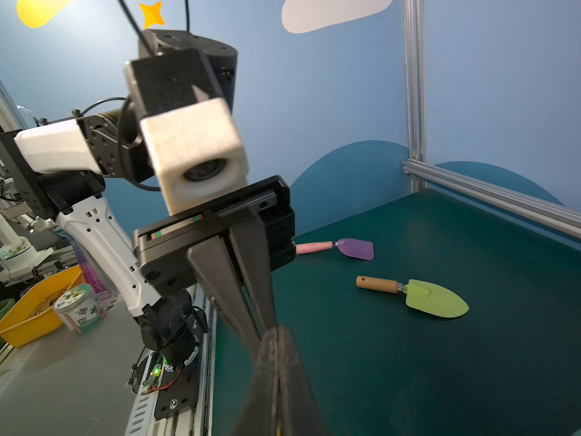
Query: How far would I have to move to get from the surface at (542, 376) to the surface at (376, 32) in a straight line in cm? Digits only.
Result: 73.5
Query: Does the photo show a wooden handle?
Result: yes
